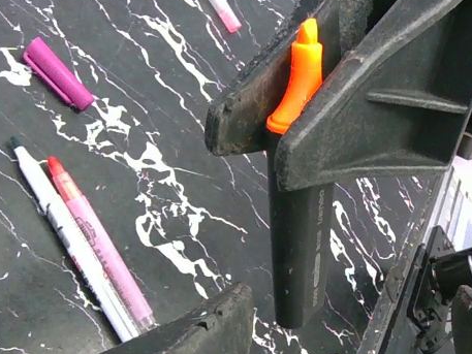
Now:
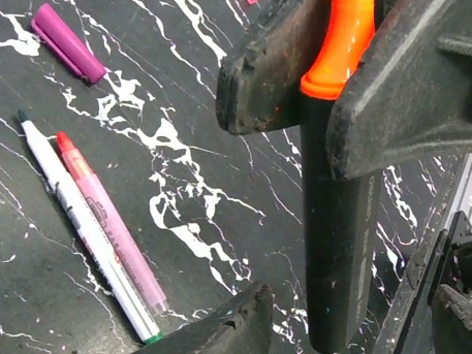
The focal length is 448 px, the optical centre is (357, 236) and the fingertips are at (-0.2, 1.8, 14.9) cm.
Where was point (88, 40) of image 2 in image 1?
[76, 70]
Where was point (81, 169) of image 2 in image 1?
[70, 191]
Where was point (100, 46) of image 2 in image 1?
[88, 76]
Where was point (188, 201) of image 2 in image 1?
[173, 220]
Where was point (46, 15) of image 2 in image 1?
[38, 48]
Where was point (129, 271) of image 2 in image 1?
[117, 287]
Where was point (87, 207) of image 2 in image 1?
[76, 227]
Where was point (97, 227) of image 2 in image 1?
[86, 245]
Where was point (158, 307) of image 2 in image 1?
[145, 320]
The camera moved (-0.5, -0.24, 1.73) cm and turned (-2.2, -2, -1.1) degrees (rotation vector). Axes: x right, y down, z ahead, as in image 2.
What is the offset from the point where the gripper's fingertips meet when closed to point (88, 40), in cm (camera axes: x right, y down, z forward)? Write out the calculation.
In image 1: (76, 70)
Lens distortion: small
Corrected for the turn = (76, 70) rotated by (2.2, 2, 1.1) degrees = (97, 49)
Parallax in x = 97 − 88 = 9 px, too small to triangulate
Estimated depth ≈ 25.8 cm
Right of the camera ≈ -15.7 cm
Down from the camera ≈ -11.5 cm
Offset = (right, down, depth) − fingertips = (-15.7, -11.5, 25.8) − (-0.2, 1.8, 14.9) = (-15.5, -13.3, 10.9) cm
Would the fingertips close on that exact spot? no
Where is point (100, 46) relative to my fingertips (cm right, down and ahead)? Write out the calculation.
In image 1: (88, 76)
Lens distortion: small
Corrected for the turn = (88, 76) rotated by (2.2, 2, 1.1) degrees = (108, 55)
Parallax in y = 55 − 46 = 9 px, too small to triangulate
Estimated depth ≈ 26.3 cm
Right of the camera ≈ -15.3 cm
Down from the camera ≈ -11.3 cm
Offset = (right, down, depth) − fingertips = (-15.3, -11.3, 26.3) − (-0.2, 1.8, 14.9) = (-15.1, -13.1, 11.4) cm
Would the fingertips close on that exact spot? no
